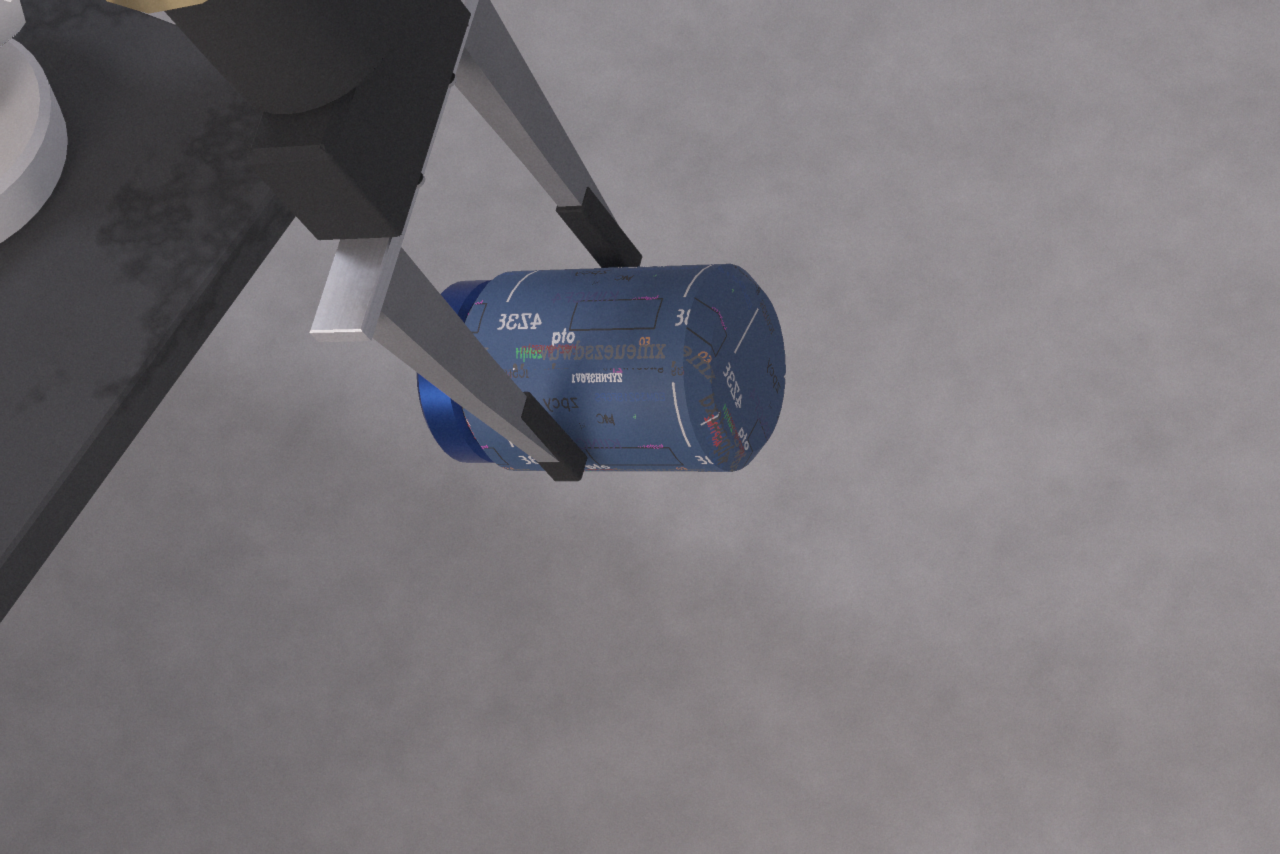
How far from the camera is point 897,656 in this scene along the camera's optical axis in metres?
1.972

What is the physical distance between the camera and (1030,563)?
1.998 m

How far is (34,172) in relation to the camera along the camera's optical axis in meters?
1.346

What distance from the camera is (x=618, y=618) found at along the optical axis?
201.2cm

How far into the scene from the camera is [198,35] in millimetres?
770

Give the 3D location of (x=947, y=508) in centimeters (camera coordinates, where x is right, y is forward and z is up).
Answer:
(20.9, 202.8, -5.5)

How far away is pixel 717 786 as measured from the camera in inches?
76.21

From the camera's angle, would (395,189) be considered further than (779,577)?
No

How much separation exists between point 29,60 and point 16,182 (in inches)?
2.65

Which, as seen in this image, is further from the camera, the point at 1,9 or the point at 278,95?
the point at 1,9

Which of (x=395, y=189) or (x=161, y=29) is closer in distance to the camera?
(x=395, y=189)

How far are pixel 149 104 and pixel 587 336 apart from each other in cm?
54.2

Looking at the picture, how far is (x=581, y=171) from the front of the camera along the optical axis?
92.2cm

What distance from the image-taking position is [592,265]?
2176 millimetres

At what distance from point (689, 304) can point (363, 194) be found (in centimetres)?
13.5

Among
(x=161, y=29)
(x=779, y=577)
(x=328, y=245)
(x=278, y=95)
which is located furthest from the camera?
(x=328, y=245)

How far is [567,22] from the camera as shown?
2305 mm

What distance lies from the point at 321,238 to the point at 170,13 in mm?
86

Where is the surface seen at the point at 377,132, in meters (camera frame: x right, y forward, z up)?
(-0.071, 0.804, 0.079)

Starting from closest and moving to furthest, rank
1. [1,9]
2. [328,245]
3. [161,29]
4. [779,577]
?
[1,9] < [161,29] < [779,577] < [328,245]

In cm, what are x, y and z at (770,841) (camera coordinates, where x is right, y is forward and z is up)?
(8.4, 191.0, -26.5)

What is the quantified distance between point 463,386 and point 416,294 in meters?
0.037

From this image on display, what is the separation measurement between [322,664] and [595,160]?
0.453 meters
